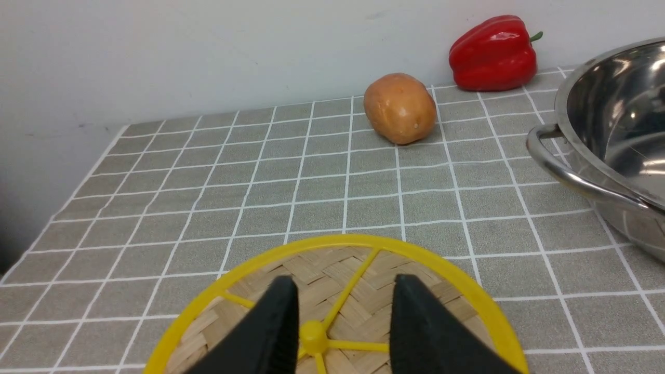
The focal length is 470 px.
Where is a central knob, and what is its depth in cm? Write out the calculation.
Pixel: (313, 331)
Edge pixels: (309, 321), (318, 353)
Size in pixels = √((318 − 309)² + (353 − 321)²) = 33 px
Actual size ≈ 1.7 cm
Distance from the camera = focal length × actual size ÷ size in pixels = 470 × 1.7 ÷ 33 = 24.2 cm
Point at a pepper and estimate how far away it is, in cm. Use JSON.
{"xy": [492, 53], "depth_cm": 47.4}
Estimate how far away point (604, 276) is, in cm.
30.1
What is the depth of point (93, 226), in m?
0.43
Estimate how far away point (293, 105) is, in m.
0.56
